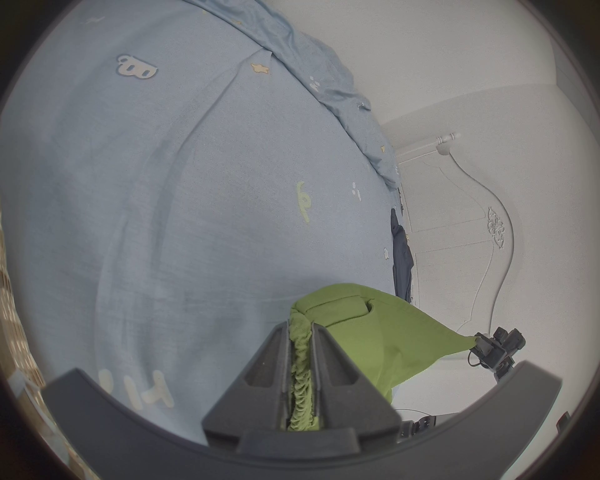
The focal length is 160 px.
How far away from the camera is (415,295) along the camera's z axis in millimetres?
770

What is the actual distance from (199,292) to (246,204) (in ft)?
0.26

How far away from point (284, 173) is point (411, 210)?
104.0cm

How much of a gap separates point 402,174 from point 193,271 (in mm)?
1313

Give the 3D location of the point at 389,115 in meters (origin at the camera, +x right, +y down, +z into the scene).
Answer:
(0.846, -1.168, 1.164)

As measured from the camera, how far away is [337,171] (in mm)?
290

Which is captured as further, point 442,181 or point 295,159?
point 442,181

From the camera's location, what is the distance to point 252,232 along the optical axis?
13.5 cm

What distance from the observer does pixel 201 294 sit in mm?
95

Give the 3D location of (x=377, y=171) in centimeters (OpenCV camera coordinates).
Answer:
(31.8, -27.8, 59.0)

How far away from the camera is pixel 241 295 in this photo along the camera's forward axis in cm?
11.7

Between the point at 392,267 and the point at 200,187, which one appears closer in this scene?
the point at 200,187

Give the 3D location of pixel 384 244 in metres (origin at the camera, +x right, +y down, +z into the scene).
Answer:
(0.259, 0.013, 0.454)

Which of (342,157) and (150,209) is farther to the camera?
(342,157)

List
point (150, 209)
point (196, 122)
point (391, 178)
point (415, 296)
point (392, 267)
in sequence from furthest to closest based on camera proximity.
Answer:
point (415, 296) → point (391, 178) → point (392, 267) → point (196, 122) → point (150, 209)

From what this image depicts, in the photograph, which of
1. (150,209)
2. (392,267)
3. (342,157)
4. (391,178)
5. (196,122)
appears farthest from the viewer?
(391,178)

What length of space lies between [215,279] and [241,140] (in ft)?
0.43

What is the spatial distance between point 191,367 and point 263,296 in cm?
7.7

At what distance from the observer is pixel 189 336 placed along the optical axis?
0.08 meters

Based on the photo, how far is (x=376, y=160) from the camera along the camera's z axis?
534 mm

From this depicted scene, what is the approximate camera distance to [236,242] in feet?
0.40

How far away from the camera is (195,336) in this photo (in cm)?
8.5

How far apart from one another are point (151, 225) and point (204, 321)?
7.1 cm
